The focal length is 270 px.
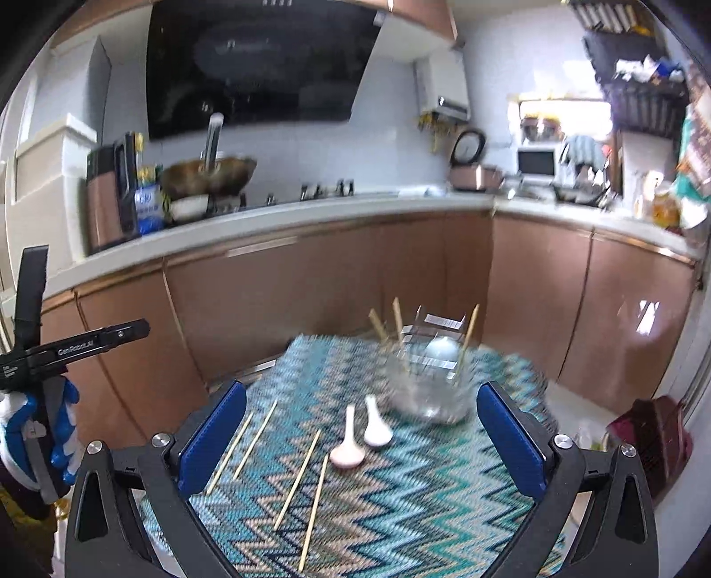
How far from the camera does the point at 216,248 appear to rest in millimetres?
536

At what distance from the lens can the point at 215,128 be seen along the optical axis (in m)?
0.412

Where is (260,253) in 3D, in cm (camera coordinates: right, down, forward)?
(-23.5, -11.6, 59.9)

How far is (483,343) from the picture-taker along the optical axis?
4.162 ft

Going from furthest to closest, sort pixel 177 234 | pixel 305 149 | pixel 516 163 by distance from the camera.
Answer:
pixel 516 163, pixel 305 149, pixel 177 234

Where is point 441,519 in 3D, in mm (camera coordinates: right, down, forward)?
(101, 274, 258)

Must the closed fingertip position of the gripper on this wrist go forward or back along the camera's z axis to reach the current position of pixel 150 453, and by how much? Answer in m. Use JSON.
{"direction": "back", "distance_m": 0.071}

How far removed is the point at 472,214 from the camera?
959 millimetres

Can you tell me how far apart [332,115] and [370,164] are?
33.8cm

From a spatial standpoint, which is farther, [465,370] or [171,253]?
[171,253]

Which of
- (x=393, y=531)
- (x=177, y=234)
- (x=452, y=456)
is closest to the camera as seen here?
(x=393, y=531)

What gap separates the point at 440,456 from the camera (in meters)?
0.357

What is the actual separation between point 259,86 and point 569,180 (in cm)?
151.4

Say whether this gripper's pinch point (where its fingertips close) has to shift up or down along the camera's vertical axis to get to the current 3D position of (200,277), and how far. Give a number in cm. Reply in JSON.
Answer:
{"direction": "up", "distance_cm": 9.5}

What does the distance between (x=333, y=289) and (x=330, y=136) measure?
85.0 cm

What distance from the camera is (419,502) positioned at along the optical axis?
0.289 meters

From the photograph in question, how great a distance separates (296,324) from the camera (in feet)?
2.332

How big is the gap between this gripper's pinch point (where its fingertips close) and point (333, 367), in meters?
0.484

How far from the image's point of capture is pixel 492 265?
1.116 meters

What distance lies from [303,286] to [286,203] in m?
0.227

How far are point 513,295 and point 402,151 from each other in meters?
0.964

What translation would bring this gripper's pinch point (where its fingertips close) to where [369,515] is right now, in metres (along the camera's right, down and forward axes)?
(0.008, 0.237, 0.149)

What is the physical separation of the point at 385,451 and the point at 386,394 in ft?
0.444

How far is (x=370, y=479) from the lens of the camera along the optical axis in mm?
332

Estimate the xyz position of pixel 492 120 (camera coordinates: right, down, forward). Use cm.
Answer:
(82.7, -116.4, 131.4)

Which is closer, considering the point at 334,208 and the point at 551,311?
the point at 334,208

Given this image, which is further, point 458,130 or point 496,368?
point 458,130
